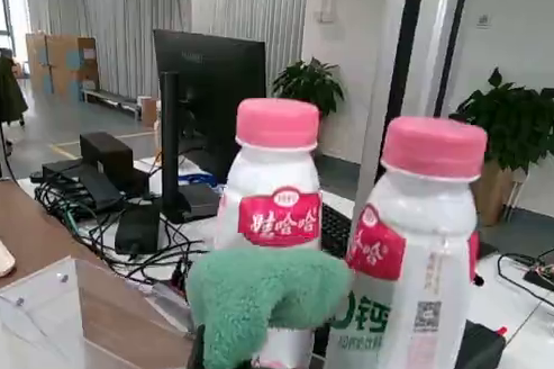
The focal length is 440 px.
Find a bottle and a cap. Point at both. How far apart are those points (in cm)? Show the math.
Bottle: at (397, 332), depth ≈ 18.7 cm
Cap: at (426, 146), depth ≈ 17.0 cm
Gap across the image ≈ 7.8 cm
Depth gap = 18.7 - 17.0 = 1.7 cm
Straight-line distance = √(gap across the image² + depth gap²) = √(7.8² + 1.7²) = 8.0 cm
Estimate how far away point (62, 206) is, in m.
0.978
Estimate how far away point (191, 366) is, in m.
0.132
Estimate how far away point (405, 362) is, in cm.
19.2
